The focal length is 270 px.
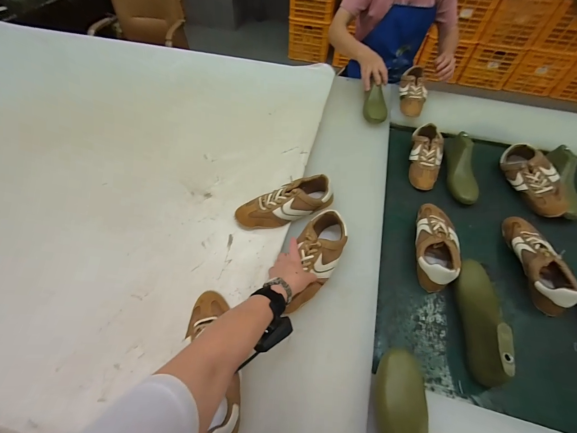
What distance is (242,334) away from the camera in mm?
349

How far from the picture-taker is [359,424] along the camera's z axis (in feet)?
1.481

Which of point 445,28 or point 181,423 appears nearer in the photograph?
point 181,423

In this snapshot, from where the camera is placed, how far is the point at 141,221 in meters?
0.659

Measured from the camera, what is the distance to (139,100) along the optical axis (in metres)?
0.890

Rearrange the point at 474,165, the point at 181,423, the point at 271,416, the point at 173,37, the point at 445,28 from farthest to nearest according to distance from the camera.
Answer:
1. the point at 173,37
2. the point at 445,28
3. the point at 474,165
4. the point at 271,416
5. the point at 181,423

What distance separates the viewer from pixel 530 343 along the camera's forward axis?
60.3cm

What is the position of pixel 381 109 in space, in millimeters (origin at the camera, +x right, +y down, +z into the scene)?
(326, -375, 931)

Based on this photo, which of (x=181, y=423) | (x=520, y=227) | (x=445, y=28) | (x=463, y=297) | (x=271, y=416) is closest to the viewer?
(x=181, y=423)

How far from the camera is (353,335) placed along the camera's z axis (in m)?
0.524

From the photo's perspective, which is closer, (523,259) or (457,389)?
(457,389)

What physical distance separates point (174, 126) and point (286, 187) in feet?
1.475

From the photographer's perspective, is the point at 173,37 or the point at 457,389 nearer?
the point at 457,389

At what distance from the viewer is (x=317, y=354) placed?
1.665 feet

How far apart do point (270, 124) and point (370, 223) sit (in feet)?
1.813

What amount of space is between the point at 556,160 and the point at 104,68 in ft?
5.671

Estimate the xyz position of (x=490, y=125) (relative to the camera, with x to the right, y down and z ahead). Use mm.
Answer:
(783, -354, 1032)

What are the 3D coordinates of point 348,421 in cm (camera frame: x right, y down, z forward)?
(10.2, 34.7, 45.1)

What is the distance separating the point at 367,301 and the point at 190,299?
0.376 meters

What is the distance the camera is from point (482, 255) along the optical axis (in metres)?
0.716

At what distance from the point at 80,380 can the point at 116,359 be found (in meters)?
0.071

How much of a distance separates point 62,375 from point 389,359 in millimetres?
603

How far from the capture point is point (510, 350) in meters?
0.482
